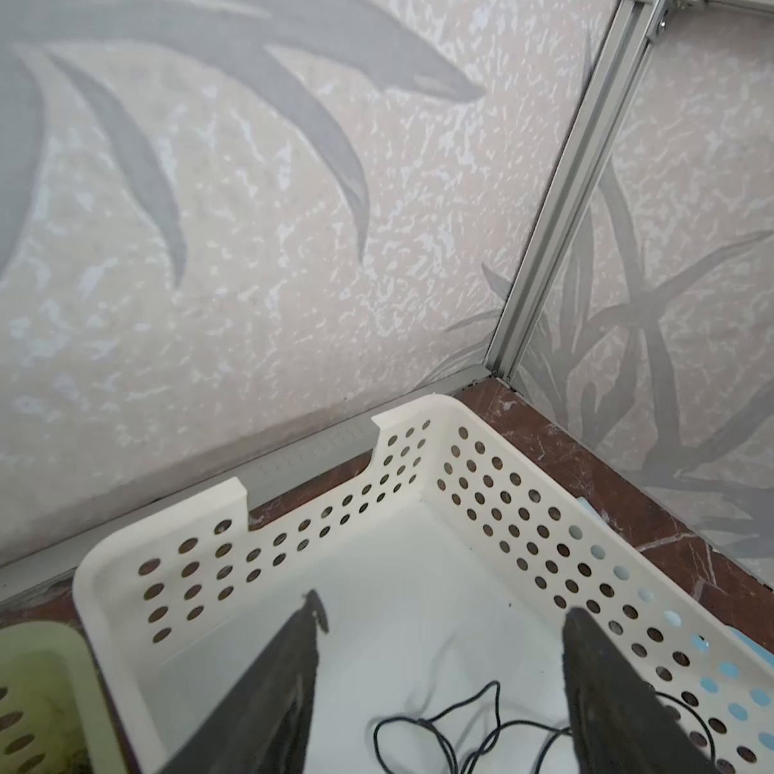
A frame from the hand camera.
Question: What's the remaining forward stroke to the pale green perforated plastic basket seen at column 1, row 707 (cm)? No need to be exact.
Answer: ~2cm

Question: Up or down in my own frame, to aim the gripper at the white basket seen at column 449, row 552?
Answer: down

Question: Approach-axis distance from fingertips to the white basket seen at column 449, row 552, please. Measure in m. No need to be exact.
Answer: ~0.16m

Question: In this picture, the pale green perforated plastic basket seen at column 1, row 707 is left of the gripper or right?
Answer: left

